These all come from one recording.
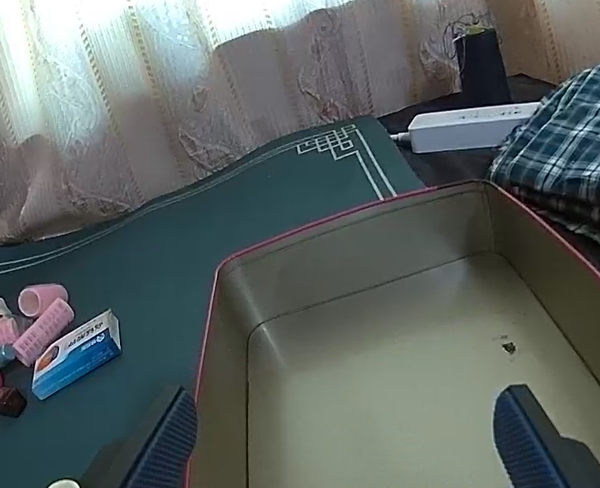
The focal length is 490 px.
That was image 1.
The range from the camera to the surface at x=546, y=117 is 359 millimeters.
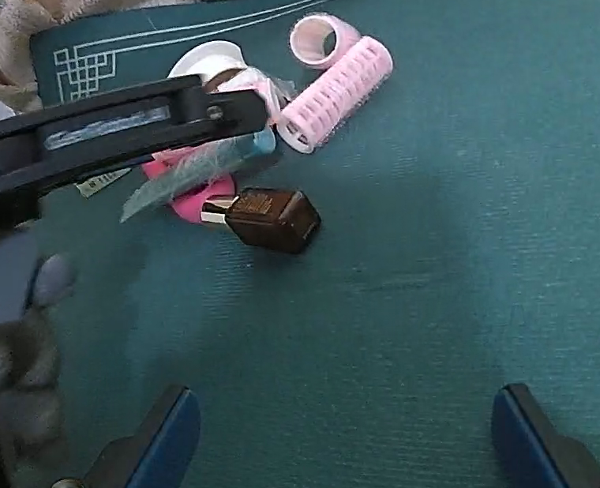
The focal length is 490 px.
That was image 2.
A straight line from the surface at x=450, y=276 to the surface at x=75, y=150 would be 121 millimeters long.
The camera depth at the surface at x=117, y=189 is 348 millimeters.
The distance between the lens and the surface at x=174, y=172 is 247 millimeters.
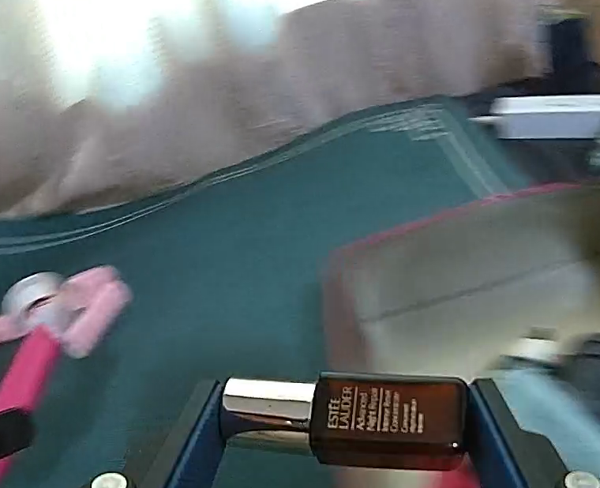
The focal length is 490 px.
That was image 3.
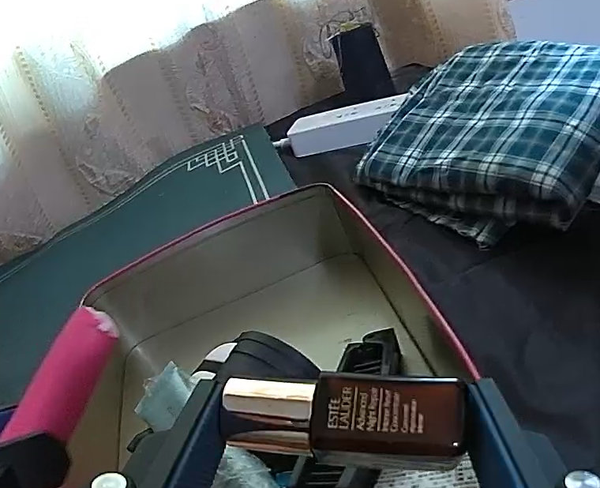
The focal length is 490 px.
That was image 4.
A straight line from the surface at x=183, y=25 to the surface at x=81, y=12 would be 132 millimeters long.
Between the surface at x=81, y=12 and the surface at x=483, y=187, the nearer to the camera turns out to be the surface at x=483, y=187.
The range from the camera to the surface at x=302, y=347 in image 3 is 296 millimeters.
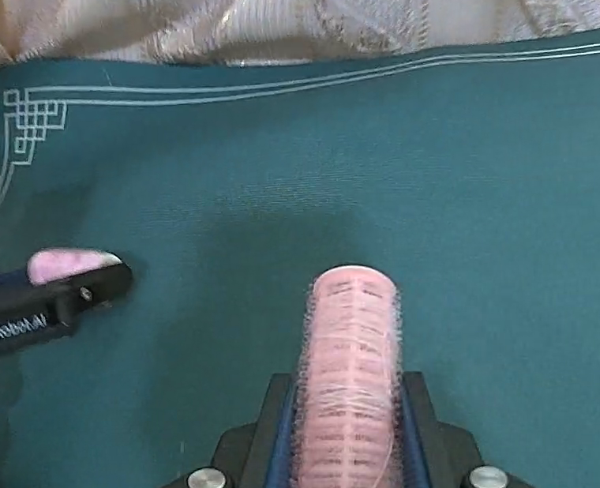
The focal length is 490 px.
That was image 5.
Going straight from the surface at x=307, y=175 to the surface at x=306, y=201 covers 27 millimeters.
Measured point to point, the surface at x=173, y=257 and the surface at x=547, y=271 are 206 millimeters apart.
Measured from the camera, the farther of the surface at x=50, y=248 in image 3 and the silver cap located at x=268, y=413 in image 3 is the surface at x=50, y=248 in image 3.
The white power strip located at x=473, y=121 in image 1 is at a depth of 447 millimeters.
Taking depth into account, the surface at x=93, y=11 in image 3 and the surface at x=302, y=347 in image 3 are 424 millimeters apart.
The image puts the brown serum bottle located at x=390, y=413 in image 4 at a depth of 102 millimeters.
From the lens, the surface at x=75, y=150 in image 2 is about 121 millimeters away.
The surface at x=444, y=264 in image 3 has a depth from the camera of 269 millimeters.
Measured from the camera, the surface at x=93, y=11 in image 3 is 453 millimeters away.
